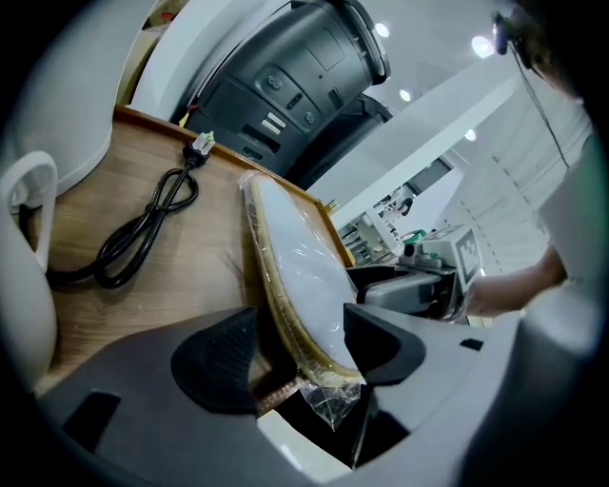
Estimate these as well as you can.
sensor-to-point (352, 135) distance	82.2 centimetres
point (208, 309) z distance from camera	9.0 centimetres
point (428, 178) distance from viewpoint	421.2 centimetres
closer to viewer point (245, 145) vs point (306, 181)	point (245, 145)
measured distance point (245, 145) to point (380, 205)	112.1 centimetres
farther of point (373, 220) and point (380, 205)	point (380, 205)
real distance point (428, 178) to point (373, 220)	601.8 centimetres
